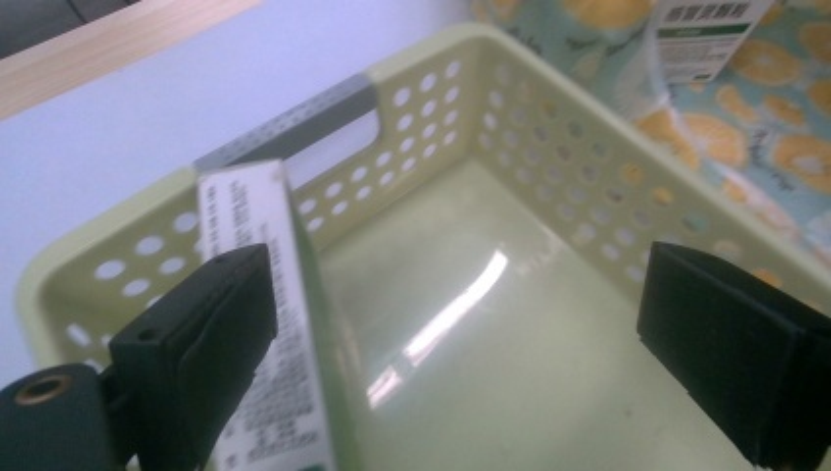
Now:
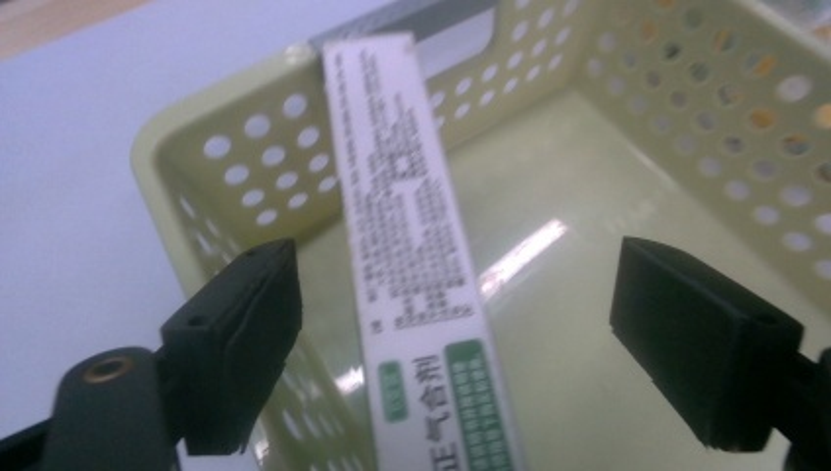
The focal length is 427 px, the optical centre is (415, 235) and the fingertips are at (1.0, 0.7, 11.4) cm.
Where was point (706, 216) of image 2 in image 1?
[592, 273]
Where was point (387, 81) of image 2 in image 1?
[254, 211]
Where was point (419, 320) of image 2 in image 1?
[270, 451]
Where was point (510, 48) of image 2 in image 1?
[399, 136]
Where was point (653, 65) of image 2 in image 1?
[529, 144]
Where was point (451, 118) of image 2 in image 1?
[353, 201]
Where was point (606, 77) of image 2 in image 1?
[496, 150]
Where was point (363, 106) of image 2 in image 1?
[231, 239]
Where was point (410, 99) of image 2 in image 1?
[275, 228]
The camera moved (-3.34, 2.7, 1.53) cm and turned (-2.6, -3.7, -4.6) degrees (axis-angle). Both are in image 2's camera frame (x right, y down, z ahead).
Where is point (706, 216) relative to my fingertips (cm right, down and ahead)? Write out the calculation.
Match in image 1: (592, 273)
Lens distortion: small
Without the rotation = (592, 273) rotated by (2.6, 3.7, 4.6) degrees = (621, 270)
Shift in x = 621 − 706 = -85 px
Pixels from centre = 621 − 415 = 206 px
Depth = (focal length × move right − pixels from centre × move ahead) / shift = (427 × (-3.34) − 206 × 1.53) / (-85) = (-1426.18 − 315.18) / (-85) = -1741.36 / (-85) = 20.5 cm
Right of the camera = (x − centre x) × depth / focal length = (706 − 415) × 20.5 / 427 = 14.0 cm
Down from the camera = (y − centre y) × depth / focal length = (216 − 235) × 20.5 / 427 = -0.9 cm
Offset = (right, down, depth) − fingertips = (14.0, -0.9, 20.5) − (1.0, 0.7, 11.4) = (13.0, -1.6, 9.1) cm
Is that point where the fingertips would close? no
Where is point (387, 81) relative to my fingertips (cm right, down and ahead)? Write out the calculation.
Match in image 1: (254, 211)
Lens distortion: small
Without the rotation = (254, 211) rotated by (2.6, 3.7, 4.6) degrees = (287, 181)
Shift in x = 287 − 387 = -100 px
Pixels from centre = 287 − 415 = -128 px
Depth = (focal length × move right − pixels from centre × move ahead) / shift = (427 × (-3.34) − (-128) × 1.53) / (-100) = (-1426.18 − (-195.84)) / (-100) = -1230.34 / (-100) = 12.3 cm
Right of the camera = (x − centre x) × depth / focal length = (387 − 415) × 12.3 / 427 = -0.8 cm
Down from the camera = (y − centre y) × depth / focal length = (81 − 235) × 12.3 / 427 = -4.4 cm
Offset = (right, down, depth) − fingertips = (-0.8, -4.4, 12.3) − (1.0, 0.7, 11.4) = (-1.8, -5.1, 0.9) cm
Is that point where the fingertips would close? no
